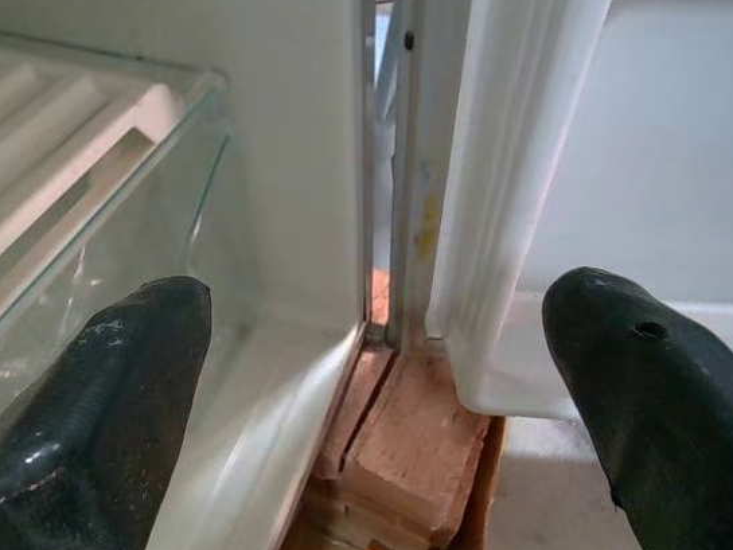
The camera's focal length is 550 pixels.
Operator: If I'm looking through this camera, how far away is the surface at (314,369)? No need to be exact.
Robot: 0.44 meters
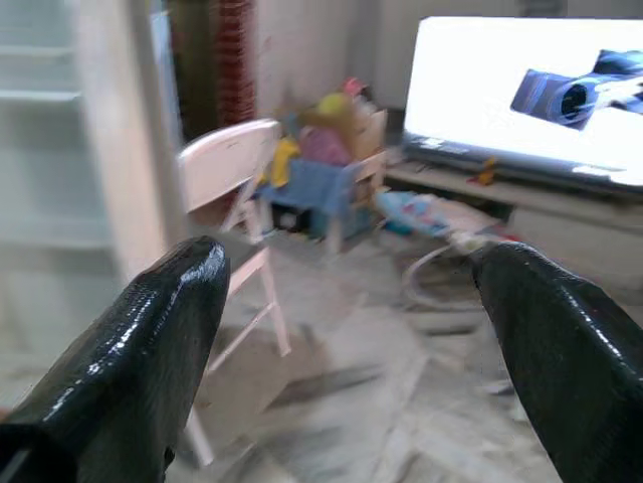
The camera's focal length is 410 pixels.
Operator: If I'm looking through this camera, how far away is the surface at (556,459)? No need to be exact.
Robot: 0.07 meters
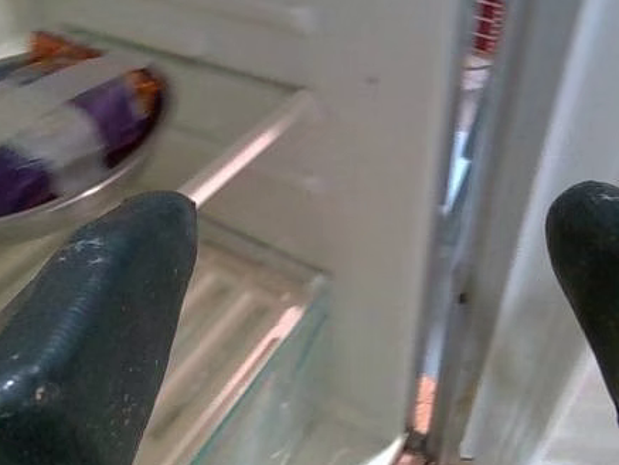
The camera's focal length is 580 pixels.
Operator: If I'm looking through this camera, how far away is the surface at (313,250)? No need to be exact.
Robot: 0.48 meters
